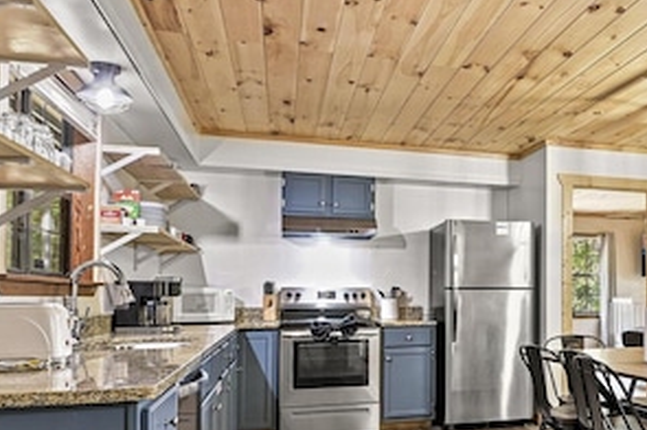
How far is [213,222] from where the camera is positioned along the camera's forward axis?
5.46m

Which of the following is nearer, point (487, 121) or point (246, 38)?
point (246, 38)

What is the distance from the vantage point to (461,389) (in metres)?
4.70

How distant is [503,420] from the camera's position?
4.71m

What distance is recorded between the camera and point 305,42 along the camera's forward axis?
334cm

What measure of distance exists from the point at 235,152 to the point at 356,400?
2236mm

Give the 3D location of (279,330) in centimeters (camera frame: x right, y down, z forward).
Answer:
(-31, 91, 472)

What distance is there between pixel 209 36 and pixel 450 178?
2759 mm

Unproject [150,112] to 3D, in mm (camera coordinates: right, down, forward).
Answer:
(-929, -543, 3750)

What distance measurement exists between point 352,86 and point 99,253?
177 centimetres

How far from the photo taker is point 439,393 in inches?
192

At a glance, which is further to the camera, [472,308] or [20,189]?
[472,308]

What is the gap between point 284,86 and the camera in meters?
4.04

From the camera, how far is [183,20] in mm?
3191

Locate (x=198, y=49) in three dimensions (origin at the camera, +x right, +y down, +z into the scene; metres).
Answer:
(-0.62, -0.85, 3.53)

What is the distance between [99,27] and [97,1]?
154mm

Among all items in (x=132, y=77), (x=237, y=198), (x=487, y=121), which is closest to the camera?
(x=132, y=77)

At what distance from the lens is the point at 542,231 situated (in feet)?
15.9

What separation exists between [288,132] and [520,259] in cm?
220

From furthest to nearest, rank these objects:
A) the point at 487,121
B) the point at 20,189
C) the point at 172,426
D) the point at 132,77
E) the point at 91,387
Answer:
the point at 487,121, the point at 132,77, the point at 20,189, the point at 172,426, the point at 91,387

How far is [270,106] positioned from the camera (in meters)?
4.48

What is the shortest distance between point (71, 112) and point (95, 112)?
35 centimetres

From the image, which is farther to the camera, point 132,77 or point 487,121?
point 487,121
